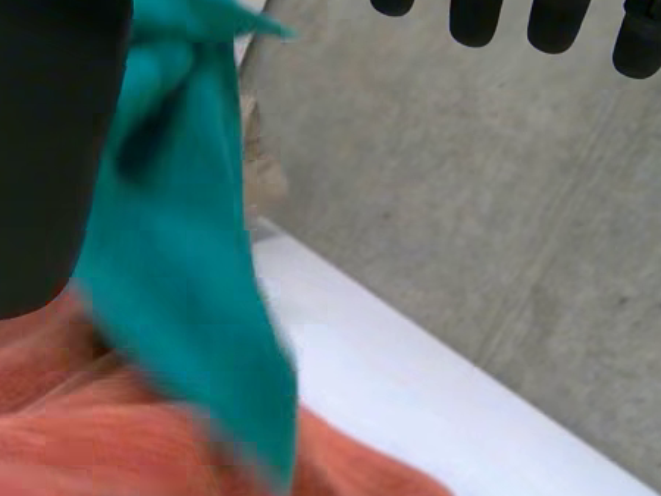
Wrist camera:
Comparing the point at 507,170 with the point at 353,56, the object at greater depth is the point at 353,56.
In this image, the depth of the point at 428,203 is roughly 729 millimeters.
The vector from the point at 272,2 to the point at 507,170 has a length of 483 millimeters.
